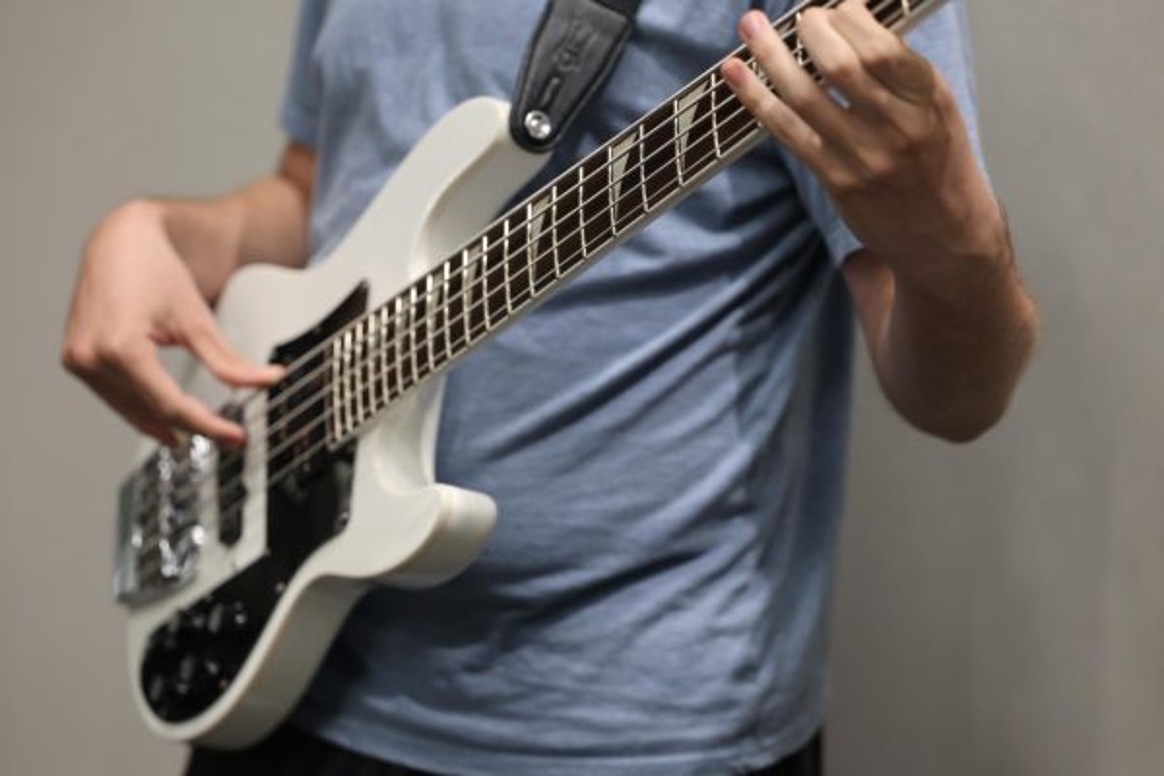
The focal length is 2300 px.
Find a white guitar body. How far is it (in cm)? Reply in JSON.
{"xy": [385, 449], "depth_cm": 116.7}
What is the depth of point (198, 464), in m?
1.327
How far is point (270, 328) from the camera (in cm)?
130.4
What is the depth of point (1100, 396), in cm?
124.2
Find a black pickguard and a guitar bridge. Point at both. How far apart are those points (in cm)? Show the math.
Black pickguard: at (290, 536), depth ≈ 121.5 cm
Guitar bridge: at (161, 522), depth ≈ 134.8 cm
Gap across the image ≈ 9.2 cm
Depth gap = 134.8 − 121.5 = 13.3 cm
Distance = √(gap across the image² + depth gap²) = √(9.2² + 13.3²) = 16.2 cm
